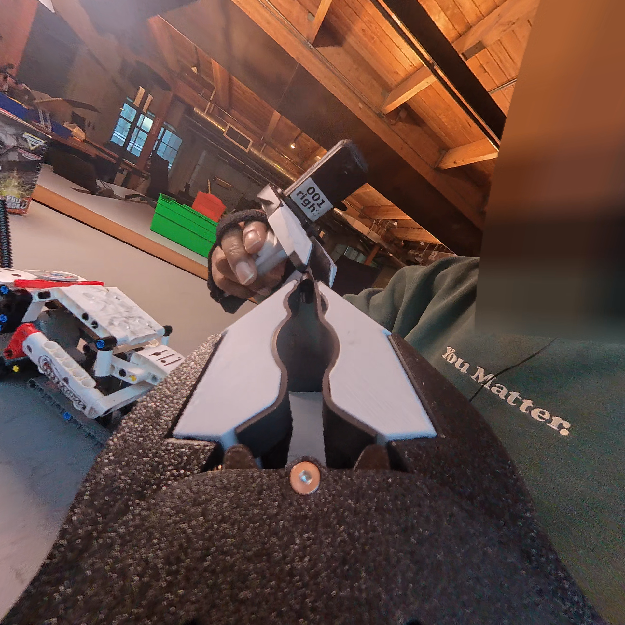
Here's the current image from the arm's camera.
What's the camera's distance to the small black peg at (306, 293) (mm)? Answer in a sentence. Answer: In camera coordinates, the small black peg at (306, 293) has a depth of 142 millimetres.
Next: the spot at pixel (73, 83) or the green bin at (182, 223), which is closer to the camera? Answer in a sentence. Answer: Checking the spot at pixel (73, 83) against the green bin at (182, 223), the one with less depth is the green bin at (182, 223).
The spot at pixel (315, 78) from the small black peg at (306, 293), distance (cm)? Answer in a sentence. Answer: The distance separating the spot at pixel (315, 78) and the small black peg at (306, 293) is roughly 447.9 centimetres.
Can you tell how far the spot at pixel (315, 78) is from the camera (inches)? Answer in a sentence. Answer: The distance from the camera to the spot at pixel (315, 78) is 135.0 inches.
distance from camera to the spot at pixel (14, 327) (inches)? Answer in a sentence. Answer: The estimated depth of the spot at pixel (14, 327) from the camera is 6.7 inches.
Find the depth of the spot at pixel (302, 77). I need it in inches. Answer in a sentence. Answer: The range from the camera to the spot at pixel (302, 77) is 136.5 inches.
